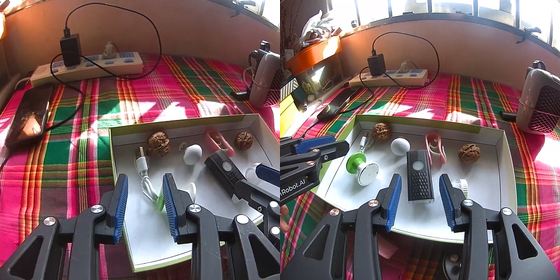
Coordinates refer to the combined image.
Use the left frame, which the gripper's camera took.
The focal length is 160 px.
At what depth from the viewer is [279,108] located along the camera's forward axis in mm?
304

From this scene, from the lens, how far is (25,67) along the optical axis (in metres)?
0.352

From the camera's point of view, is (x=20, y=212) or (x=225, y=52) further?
(x=225, y=52)

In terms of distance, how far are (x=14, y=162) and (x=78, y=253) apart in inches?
7.90

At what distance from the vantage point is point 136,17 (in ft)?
1.055

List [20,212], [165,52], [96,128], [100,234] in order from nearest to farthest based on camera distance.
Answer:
[100,234]
[20,212]
[96,128]
[165,52]

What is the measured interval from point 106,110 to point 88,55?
0.250 metres

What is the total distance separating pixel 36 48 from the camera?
0.321 m

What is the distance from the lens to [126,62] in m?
0.307

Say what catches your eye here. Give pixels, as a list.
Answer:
- white cable [144,174]

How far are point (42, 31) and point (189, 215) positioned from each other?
1.606 feet

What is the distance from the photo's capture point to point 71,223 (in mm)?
71

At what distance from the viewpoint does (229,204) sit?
15.6 cm

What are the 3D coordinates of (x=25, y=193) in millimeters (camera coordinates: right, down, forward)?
(-143, 67, 152)

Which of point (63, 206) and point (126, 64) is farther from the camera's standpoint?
point (126, 64)

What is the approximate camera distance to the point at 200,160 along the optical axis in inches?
7.64

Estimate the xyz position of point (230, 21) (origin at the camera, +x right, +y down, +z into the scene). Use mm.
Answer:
(272, -361, 320)

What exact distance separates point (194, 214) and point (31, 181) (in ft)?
0.626
